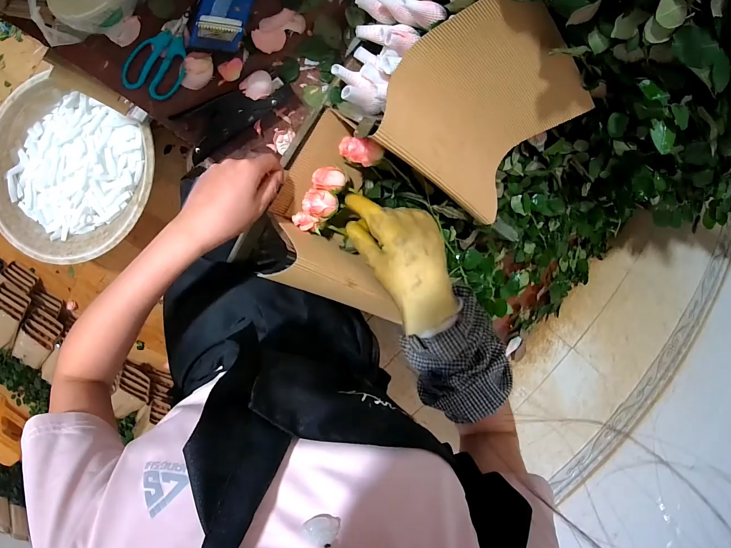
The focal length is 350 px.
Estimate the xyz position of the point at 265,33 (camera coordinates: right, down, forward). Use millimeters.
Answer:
(-114, -303, 340)

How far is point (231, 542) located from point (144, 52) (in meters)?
0.479

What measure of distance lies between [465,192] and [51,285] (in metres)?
1.551

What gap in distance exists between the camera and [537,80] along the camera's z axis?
1.071ft

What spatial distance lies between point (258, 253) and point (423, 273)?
0.266m

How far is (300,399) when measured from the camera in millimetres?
218

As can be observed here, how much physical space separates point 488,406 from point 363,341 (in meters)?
0.187

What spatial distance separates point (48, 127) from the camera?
0.604m

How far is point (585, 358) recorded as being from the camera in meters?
0.933

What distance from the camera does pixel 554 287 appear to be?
0.940m

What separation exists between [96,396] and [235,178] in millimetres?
269

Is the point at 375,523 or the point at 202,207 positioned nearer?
the point at 375,523

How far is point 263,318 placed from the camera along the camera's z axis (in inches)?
14.77

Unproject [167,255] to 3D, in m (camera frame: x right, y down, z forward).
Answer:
(-0.185, -0.019, 0.284)

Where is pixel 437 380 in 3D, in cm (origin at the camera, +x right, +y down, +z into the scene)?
(8.6, 12.3, 38.5)

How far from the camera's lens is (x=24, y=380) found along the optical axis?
90.2 cm

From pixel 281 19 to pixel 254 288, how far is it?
0.350 m

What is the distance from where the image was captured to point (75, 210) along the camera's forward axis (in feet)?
2.449

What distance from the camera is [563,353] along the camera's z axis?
38.71 inches
